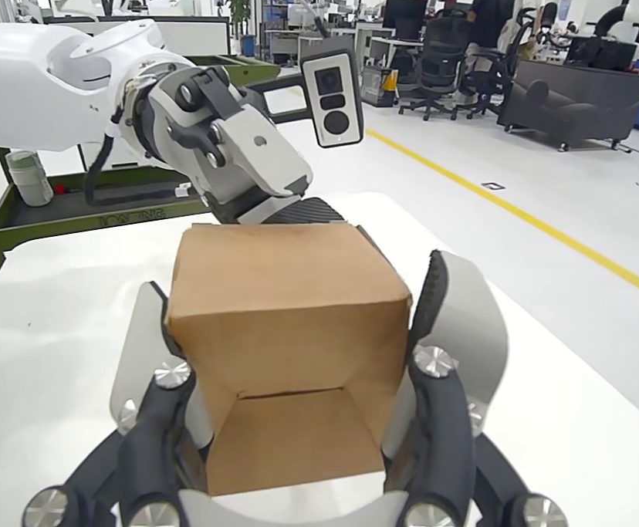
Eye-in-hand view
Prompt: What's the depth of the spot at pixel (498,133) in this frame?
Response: approx. 4.19 m

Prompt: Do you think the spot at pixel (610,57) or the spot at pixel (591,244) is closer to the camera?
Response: the spot at pixel (591,244)

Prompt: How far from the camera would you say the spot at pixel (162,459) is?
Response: approx. 0.07 m

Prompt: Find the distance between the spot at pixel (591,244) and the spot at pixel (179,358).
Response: approx. 2.63 m

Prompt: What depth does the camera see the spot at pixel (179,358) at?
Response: approx. 0.09 m

